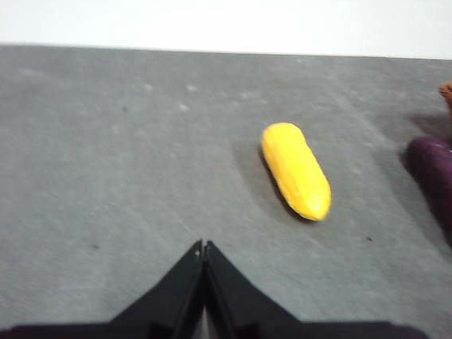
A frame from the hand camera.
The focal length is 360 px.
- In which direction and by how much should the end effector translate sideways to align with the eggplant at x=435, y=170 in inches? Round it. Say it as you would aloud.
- right by nine inches
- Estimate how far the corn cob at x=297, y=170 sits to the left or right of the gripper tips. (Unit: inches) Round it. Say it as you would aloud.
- right by three inches
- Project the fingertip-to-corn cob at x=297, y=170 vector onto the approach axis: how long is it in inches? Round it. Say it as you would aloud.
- seven inches
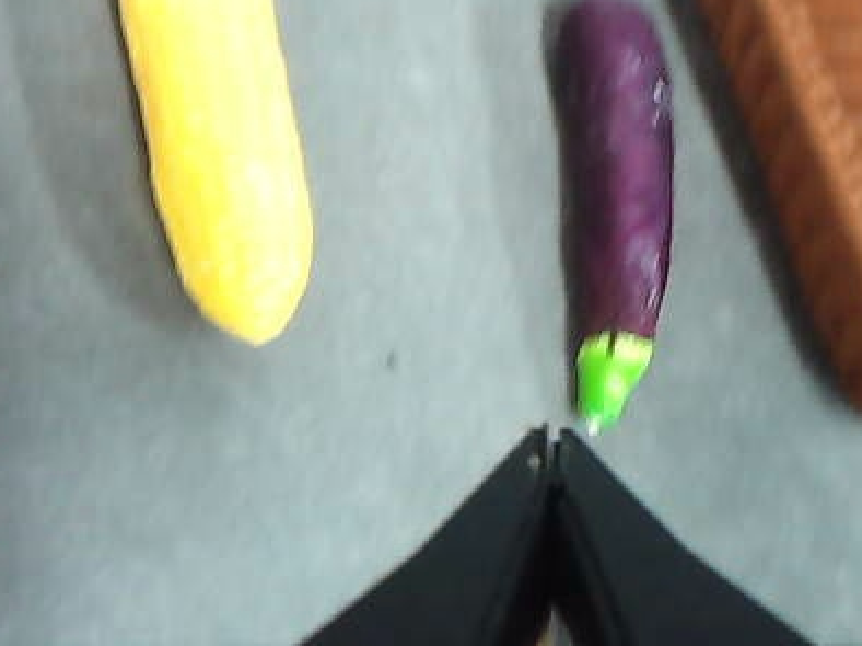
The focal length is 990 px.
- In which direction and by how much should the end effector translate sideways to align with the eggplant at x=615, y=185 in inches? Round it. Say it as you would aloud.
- right by one inch
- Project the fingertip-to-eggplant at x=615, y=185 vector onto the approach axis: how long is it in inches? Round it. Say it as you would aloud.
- nine inches
